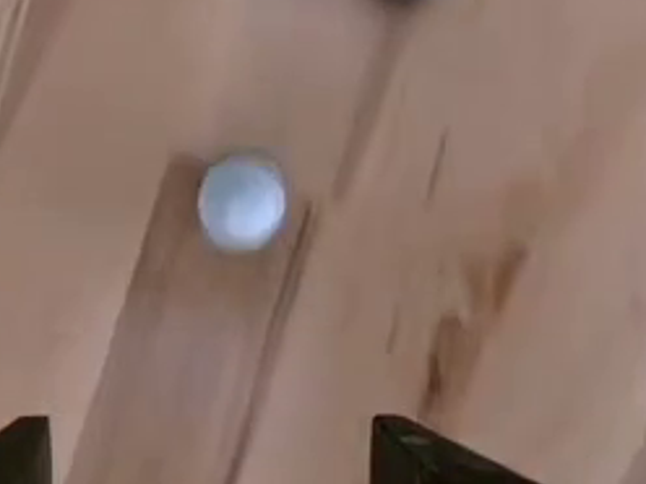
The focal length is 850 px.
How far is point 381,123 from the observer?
219 mm

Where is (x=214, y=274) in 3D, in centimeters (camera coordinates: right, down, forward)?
(-2.9, 0.9, 22.1)

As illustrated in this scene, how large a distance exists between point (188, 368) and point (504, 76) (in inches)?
4.19

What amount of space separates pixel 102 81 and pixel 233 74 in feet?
0.109

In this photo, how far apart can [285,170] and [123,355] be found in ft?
0.214

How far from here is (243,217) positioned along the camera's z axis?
177 millimetres

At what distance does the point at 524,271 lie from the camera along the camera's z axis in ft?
0.740

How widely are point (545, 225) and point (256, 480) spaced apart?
0.099 metres

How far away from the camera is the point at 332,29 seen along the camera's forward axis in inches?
8.47

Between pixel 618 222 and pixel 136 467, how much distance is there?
0.453ft

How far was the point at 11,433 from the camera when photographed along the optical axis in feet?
0.298

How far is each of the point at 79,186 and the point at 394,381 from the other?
0.319ft

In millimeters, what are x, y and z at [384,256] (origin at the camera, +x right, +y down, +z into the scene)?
(14, 4, 223)

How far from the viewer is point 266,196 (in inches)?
7.05

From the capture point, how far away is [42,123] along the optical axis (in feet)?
0.701

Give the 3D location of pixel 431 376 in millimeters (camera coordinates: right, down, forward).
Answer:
(27, 35, 227)

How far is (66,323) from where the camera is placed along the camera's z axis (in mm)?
220

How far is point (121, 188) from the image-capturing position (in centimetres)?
21.7
